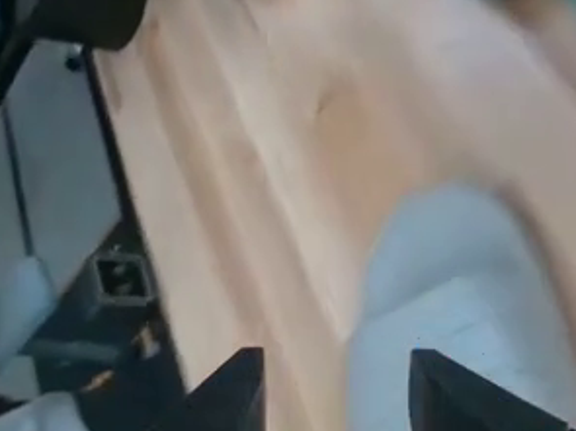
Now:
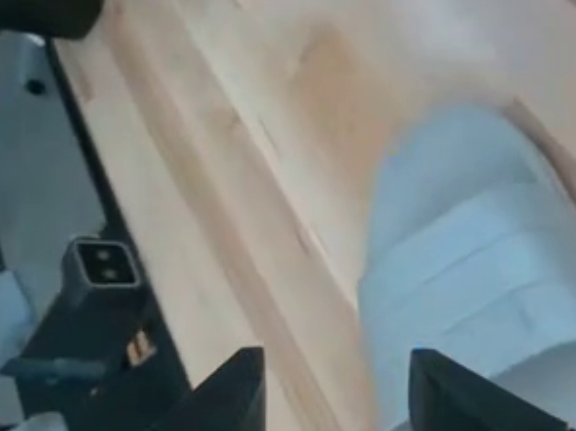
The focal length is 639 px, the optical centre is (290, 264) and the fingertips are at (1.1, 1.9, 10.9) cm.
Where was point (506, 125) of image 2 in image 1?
[498, 208]
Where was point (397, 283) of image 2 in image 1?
[384, 351]
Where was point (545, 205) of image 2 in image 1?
[525, 291]
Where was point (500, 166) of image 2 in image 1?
[487, 249]
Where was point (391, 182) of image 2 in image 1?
[390, 243]
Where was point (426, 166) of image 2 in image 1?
[422, 237]
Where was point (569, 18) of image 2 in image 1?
[569, 111]
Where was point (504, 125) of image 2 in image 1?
[496, 208]
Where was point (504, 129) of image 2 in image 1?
[495, 212]
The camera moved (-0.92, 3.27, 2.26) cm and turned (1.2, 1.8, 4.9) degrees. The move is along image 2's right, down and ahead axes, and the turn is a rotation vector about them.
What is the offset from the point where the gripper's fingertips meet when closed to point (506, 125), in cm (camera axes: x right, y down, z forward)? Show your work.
In image 1: (498, 208)
Lens distortion: small
With the camera's turn undone = (498, 208) rotated by (-1.2, -1.8, -4.9) degrees = (471, 205)
Disparity in y = 205 - 125 = 80 px
Pixels from centre = 205 - 264 = -59 px
Depth = (focal length * move down - pixels from centre * move ahead) / disparity = (639 * 3.27 - (-59) * 2.26) / 80 = (2089.53 - (-133.34)) / 80 = 2222.87 / 80 = 27.8 cm
Right of the camera = (x - centre x) * depth / focal length = (506 - 290) * 27.8 / 639 = 9.4 cm
Down from the camera = (y - centre y) * depth / focal length = (125 - 264) * 27.8 / 639 = -6.0 cm
From the fingertips = (right, down, depth) - fingertips = (9.4, -6.0, 27.8) - (1.1, 1.9, 10.9) = (8.3, -7.9, 16.9) cm
Is that point where the fingertips would close? no
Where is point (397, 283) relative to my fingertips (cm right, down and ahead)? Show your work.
In image 1: (384, 351)
Lens distortion: small
With the camera's turn undone = (384, 351) rotated by (-1.2, -1.8, -4.9) degrees = (371, 357)
Disparity in y = 357 - 283 = 74 px
Pixels from centre = 357 - 264 = 93 px
Depth = (focal length * move down - pixels from centre * move ahead) / disparity = (639 * 3.27 - 93 * 2.26) / 74 = (2089.53 - 210.18) / 74 = 1879.35 / 74 = 25.4 cm
Right of the camera = (x - centre x) * depth / focal length = (397 - 290) * 25.4 / 639 = 4.3 cm
Down from the camera = (y - centre y) * depth / focal length = (283 - 264) * 25.4 / 639 = 0.8 cm
From the fingertips = (right, down, depth) - fingertips = (4.3, 0.8, 25.4) - (1.1, 1.9, 10.9) = (3.2, -1.1, 14.5) cm
Is that point where the fingertips would close? no
